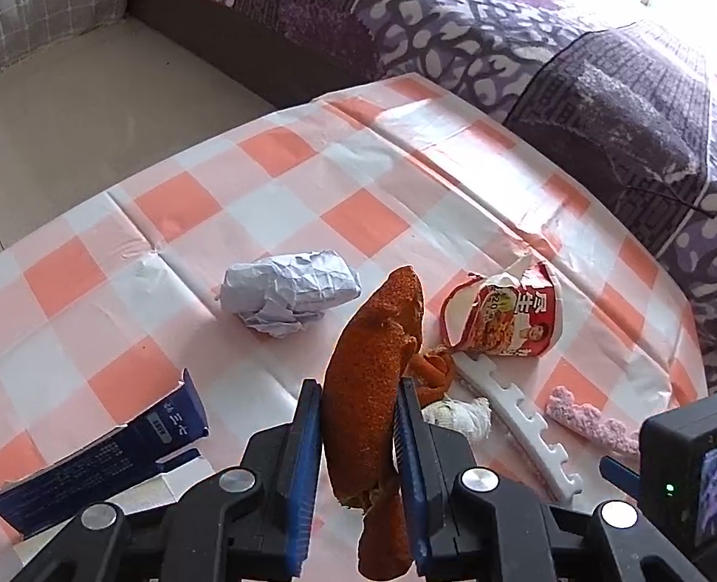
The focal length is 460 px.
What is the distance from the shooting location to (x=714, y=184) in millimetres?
435

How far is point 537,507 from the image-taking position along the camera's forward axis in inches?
2.75

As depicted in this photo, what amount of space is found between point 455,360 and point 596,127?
372mm

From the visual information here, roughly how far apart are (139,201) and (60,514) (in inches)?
9.89

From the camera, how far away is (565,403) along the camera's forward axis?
310 millimetres

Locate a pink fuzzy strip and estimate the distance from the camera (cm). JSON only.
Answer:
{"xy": [588, 421], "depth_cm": 30.4}

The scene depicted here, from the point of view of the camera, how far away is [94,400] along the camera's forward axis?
0.252m

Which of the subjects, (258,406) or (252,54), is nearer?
(258,406)

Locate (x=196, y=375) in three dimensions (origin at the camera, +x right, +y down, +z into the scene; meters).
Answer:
(-0.105, 0.055, 0.279)

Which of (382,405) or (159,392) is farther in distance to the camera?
(159,392)

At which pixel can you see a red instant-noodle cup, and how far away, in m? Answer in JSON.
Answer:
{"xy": [504, 317], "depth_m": 0.309}

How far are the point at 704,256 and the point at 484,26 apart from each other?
41.9cm

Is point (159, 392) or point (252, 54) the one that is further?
point (252, 54)

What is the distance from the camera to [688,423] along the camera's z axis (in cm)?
14.3

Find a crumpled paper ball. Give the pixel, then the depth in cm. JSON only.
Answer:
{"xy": [289, 291], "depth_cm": 27.2}

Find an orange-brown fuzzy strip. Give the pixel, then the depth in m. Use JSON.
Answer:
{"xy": [371, 385], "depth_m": 0.112}

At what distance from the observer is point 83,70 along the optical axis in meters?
0.857

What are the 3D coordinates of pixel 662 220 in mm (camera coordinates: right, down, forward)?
(376, -85, 467)

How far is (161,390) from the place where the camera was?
267 millimetres

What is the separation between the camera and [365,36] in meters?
0.602

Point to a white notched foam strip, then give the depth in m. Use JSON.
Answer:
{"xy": [523, 425], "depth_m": 0.291}

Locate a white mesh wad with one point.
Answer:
[458,419]

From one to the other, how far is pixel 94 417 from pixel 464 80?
0.565 metres
